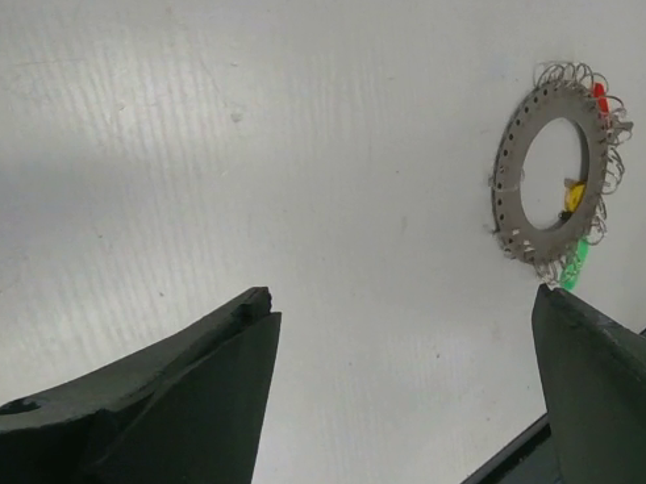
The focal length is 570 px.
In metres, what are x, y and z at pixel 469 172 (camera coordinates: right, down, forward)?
(0.096, -0.045, 0.363)

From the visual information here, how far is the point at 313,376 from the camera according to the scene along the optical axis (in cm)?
32.7

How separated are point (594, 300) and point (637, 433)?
476 mm

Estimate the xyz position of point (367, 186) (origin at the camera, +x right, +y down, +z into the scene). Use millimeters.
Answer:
(26, -31, 318)

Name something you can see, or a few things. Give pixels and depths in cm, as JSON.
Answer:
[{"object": "green tag", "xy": [575, 265], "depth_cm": 46.6}]

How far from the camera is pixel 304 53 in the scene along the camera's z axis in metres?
0.277

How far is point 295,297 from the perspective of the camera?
0.307m

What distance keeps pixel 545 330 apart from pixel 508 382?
0.348 m

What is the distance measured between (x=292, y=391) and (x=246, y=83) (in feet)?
0.539

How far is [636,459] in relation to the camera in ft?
0.254

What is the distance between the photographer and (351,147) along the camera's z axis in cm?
30.5

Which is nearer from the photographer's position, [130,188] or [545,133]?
[130,188]

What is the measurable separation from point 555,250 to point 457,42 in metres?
0.198

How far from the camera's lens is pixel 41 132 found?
0.225 meters

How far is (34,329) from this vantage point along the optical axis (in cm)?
24.0

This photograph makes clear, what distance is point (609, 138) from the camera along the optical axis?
0.449 m

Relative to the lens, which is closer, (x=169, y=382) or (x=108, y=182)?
(x=169, y=382)

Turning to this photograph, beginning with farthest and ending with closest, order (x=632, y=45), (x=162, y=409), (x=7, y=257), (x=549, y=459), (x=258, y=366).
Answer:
(x=549, y=459) → (x=632, y=45) → (x=7, y=257) → (x=258, y=366) → (x=162, y=409)
